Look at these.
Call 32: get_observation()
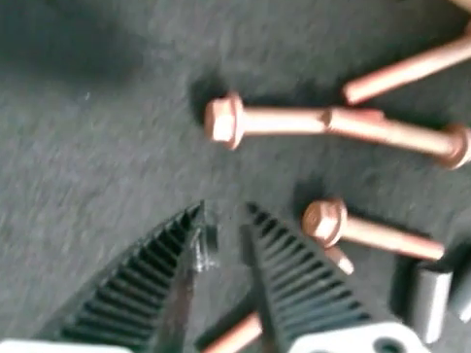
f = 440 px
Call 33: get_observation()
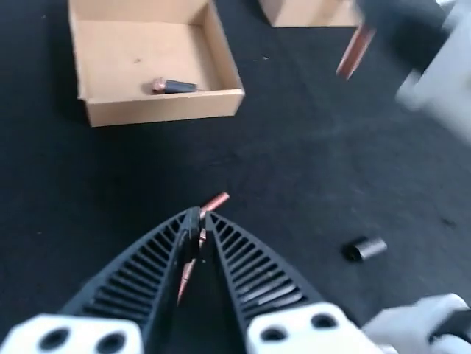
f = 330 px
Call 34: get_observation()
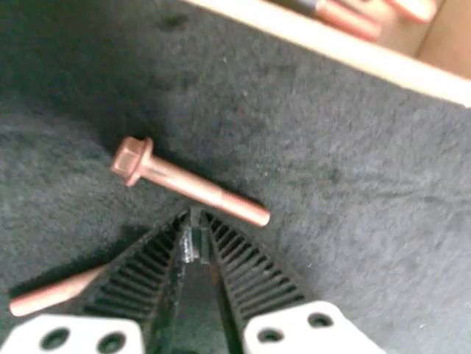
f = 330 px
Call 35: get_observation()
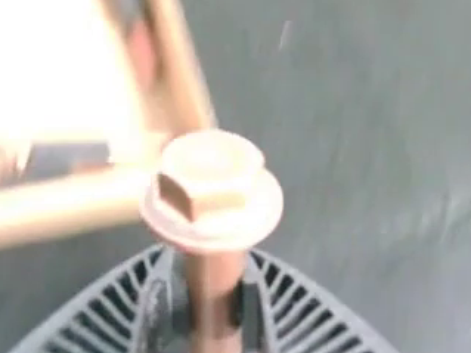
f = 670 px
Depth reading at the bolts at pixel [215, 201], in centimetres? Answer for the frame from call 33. approx. 32.8 cm
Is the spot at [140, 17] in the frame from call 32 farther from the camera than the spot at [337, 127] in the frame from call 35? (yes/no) no
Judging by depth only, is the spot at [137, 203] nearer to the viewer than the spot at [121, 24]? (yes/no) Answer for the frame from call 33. yes
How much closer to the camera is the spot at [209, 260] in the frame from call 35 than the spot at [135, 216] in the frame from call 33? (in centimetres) 18.6 cm
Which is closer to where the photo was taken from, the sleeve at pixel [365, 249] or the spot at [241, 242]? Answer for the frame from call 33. the spot at [241, 242]
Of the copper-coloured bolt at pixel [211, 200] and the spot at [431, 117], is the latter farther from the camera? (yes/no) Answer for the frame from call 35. yes
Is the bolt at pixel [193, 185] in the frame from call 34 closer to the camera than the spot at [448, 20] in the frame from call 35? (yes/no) yes
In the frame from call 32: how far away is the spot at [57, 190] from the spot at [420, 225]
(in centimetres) approx. 15.0 cm
